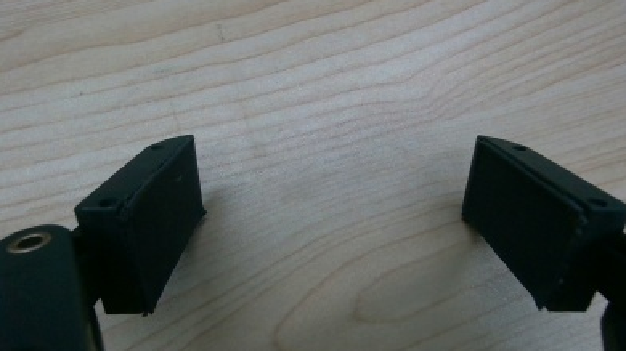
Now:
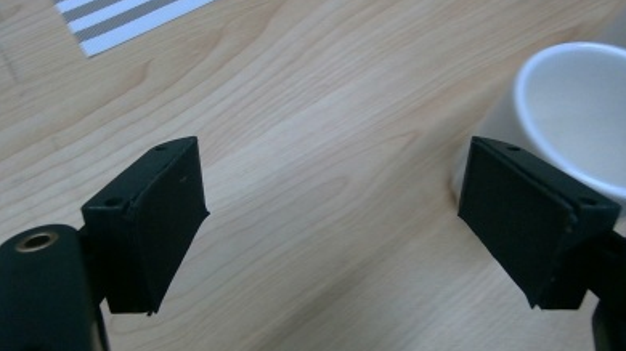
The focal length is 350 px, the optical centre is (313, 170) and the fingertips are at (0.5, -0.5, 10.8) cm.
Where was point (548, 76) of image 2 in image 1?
out of view
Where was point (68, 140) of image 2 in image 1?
[239, 34]
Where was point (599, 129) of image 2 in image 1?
out of view
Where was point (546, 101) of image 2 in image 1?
out of view
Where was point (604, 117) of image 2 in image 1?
out of view
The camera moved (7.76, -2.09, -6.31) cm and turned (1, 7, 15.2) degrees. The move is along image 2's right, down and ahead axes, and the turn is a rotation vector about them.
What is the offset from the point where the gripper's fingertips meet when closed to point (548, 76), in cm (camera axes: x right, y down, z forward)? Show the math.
Same point in image 1: out of view, so can't triangulate
Depth by eye ≈ 12.8 cm
Right of the camera = (x - centre x) × depth / focal length = (548 - 313) × 12.8 / 350 = 8.6 cm
Down from the camera = (y - centre y) × depth / focal length = (76 - 170) × 12.8 / 350 = -3.4 cm
From the fingertips = (right, down, depth) - fingertips = (8.6, -3.4, 12.8) - (0.5, -0.5, 10.8) = (8.1, -2.9, 2.0) cm
Would closing now pinch that exact spot? no
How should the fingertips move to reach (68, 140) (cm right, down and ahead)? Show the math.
Same point in image 1: (239, 34)
Lens distortion: small
With the camera's turn undone = (239, 34) rotated by (-1, -7, -15.2) degrees = (160, 66)
Parallax in x = 160 - 68 = 92 px
Pixels from centre = 160 - 313 = -153 px
Depth = (focal length × move right - pixels from centre × move ahead) / parallax = (350 × 7.76 - (-153) × (-6.31)) / 92 = (2716 - 965.43) / 92 = 1750.57 / 92 = 19.0 cm
Right of the camera = (x - centre x) × depth / focal length = (68 - 313) × 19.0 / 350 = -13.3 cm
Down from the camera = (y - centre y) × depth / focal length = (140 - 170) × 19.0 / 350 = -1.6 cm
From the fingertips = (right, down, depth) - fingertips = (-13.3, -1.6, 19.0) - (0.5, -0.5, 10.8) = (-13.8, -1.1, 8.2) cm
Would closing now pinch that exact spot? no
